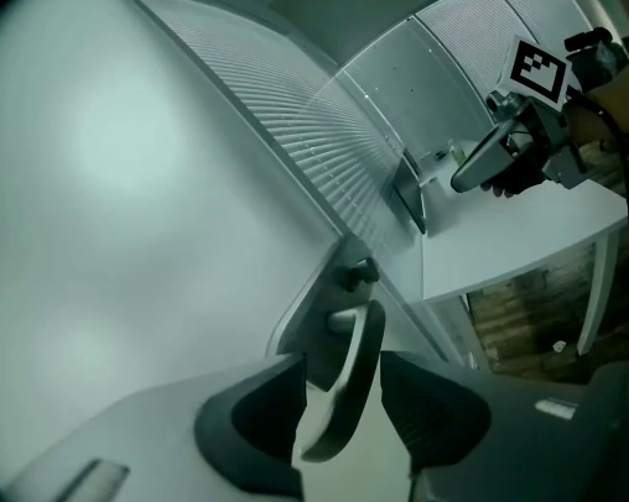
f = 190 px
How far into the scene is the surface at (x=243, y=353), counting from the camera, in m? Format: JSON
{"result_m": 0.161}
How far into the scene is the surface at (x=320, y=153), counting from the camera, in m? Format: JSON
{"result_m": 0.431}
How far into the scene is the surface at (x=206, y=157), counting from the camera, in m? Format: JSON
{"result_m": 0.220}
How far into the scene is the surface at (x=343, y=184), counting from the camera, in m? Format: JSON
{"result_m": 0.445}
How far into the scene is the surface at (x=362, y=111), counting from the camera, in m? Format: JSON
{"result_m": 1.092}
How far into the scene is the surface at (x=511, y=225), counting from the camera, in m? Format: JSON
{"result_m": 0.346}
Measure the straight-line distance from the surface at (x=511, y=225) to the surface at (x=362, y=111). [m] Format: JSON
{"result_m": 1.178}
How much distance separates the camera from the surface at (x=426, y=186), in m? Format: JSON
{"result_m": 1.069}
